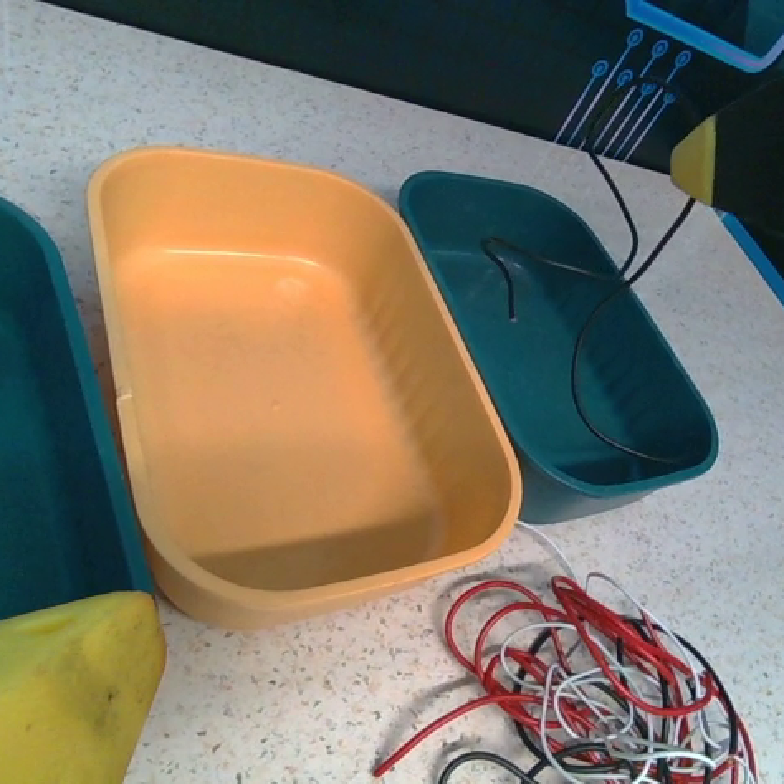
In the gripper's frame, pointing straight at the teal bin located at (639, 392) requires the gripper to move down.
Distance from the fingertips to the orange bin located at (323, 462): 0.248 meters.
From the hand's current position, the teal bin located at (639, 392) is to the right.
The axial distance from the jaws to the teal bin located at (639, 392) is 0.331 meters.
